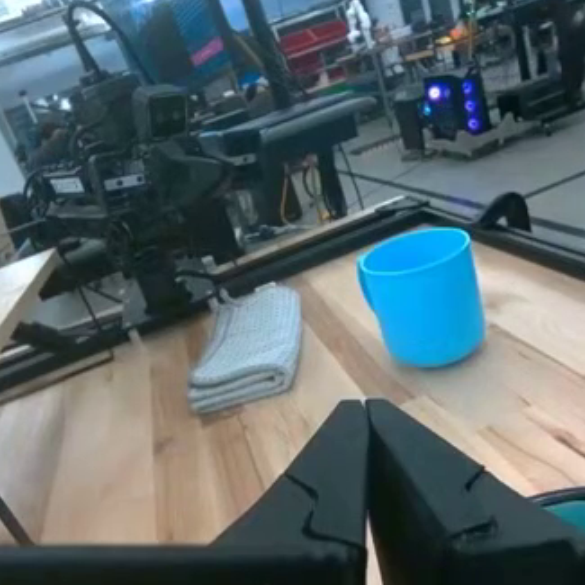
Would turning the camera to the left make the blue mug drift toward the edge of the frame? yes
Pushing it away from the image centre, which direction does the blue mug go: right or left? right
